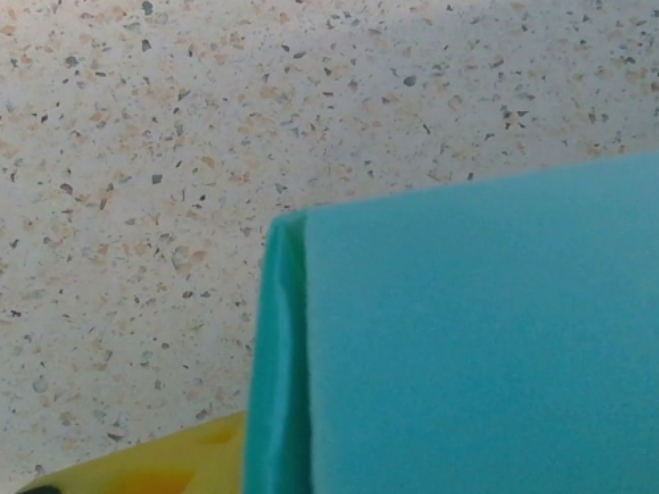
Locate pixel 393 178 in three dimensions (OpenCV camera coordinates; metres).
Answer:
(0.017, -0.018, 0.136)

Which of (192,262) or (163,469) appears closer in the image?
(163,469)

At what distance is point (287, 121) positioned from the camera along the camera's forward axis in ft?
0.47

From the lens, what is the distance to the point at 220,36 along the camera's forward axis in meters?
0.15

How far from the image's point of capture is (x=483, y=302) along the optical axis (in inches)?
2.54

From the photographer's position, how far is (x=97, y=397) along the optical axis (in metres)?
0.14

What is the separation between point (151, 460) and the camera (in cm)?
7.2

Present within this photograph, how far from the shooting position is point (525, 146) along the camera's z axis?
5.26 inches

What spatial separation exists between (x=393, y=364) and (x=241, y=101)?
0.10m

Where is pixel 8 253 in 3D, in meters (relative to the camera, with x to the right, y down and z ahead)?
(-0.088, 0.002, 0.146)

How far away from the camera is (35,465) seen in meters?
0.14

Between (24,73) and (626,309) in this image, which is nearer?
(626,309)

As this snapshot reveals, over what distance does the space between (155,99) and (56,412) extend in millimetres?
88

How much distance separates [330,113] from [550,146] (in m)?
0.06

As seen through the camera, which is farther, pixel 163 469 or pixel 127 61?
pixel 127 61

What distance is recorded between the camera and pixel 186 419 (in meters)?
0.13

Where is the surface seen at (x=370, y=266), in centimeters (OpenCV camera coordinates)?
(0.6, 0.3, 6.9)

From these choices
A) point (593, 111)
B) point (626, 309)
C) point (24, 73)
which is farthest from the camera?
point (24, 73)

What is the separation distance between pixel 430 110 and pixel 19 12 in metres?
0.12

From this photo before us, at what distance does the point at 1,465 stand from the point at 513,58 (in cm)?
17.2

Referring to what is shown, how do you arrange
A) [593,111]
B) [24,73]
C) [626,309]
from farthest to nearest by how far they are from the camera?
1. [24,73]
2. [593,111]
3. [626,309]

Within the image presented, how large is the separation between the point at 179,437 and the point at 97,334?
71 millimetres

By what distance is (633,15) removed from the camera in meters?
0.14
